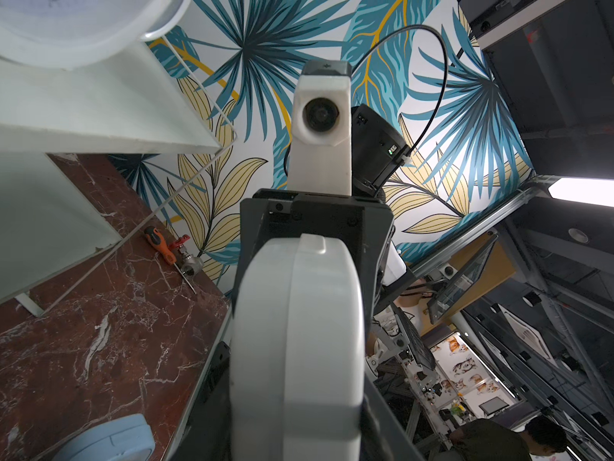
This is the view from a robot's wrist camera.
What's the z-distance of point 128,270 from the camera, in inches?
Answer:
20.1
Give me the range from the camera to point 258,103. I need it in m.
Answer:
0.689
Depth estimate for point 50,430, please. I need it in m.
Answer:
0.280
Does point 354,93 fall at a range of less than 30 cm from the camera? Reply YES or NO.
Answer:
NO
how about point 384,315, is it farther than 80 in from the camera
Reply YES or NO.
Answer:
NO
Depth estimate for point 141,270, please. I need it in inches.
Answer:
21.1
